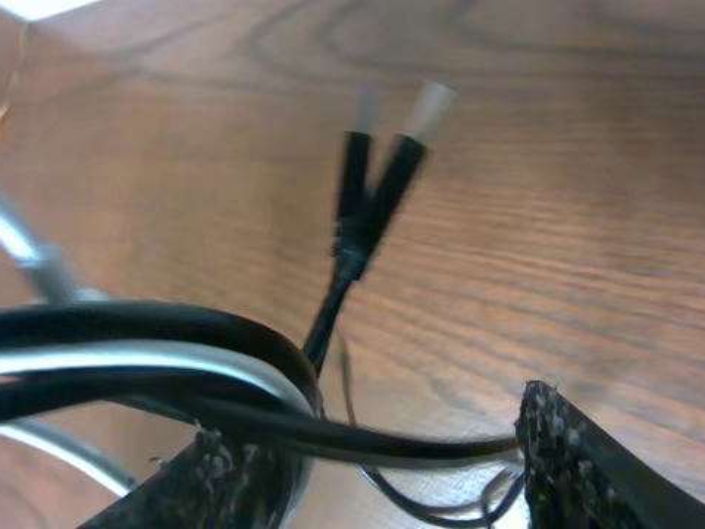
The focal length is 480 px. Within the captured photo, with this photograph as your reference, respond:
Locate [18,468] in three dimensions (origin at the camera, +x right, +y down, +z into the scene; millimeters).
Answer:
(-363, 222, 544)

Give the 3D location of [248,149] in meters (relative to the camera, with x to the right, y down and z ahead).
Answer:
(-0.087, -0.098, 0.410)

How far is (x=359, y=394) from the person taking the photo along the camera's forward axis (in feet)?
1.016

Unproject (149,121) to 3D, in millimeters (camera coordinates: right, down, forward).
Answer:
(-209, -148, 506)

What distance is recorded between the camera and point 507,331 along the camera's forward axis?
26.1cm

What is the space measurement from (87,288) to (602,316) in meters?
0.498

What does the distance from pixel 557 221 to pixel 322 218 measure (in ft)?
0.544

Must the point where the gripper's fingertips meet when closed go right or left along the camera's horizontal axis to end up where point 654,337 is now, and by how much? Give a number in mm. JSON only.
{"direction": "right", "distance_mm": 139}

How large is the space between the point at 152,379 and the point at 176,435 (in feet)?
1.218

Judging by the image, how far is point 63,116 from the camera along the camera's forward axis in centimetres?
62.1

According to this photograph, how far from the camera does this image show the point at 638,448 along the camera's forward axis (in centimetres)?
21.7

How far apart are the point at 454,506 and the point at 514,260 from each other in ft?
0.465

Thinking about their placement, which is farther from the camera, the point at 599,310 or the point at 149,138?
the point at 149,138

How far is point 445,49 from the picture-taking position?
1.027 feet

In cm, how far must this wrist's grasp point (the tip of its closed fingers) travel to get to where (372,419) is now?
21.7

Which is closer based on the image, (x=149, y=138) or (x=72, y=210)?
(x=149, y=138)

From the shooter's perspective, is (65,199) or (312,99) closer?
(312,99)

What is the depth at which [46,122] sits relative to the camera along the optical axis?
64.8cm

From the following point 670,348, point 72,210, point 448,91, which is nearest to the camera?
point 670,348

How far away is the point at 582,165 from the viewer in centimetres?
25.1

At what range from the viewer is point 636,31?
245mm

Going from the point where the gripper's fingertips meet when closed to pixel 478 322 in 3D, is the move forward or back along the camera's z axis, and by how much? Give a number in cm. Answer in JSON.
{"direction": "forward", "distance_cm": 17.7}

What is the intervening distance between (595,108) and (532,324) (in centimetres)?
12.4

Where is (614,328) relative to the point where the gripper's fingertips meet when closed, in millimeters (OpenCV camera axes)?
(125, -2, 136)

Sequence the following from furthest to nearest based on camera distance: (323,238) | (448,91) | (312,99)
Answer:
(312,99) → (323,238) → (448,91)

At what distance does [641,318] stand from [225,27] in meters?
0.431

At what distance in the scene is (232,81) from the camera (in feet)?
1.436
